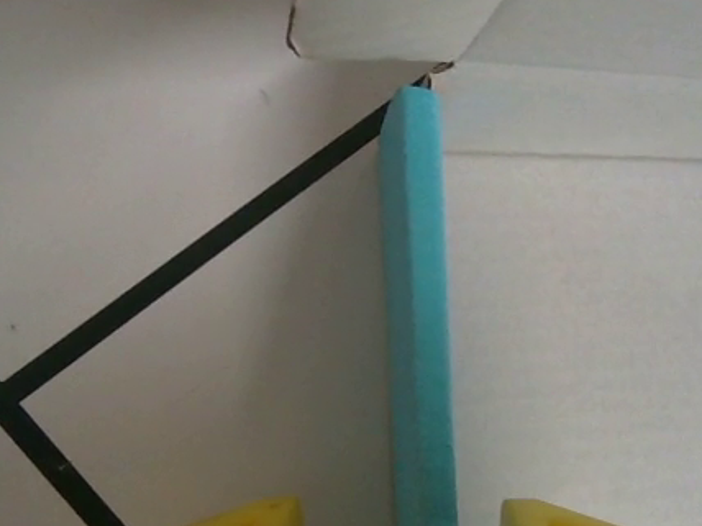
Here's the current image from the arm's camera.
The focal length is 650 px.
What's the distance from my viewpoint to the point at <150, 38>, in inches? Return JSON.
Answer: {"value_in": 4.4}
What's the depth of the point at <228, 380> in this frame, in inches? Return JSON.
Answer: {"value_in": 4.2}
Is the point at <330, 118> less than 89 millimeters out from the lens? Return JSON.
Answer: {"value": false}
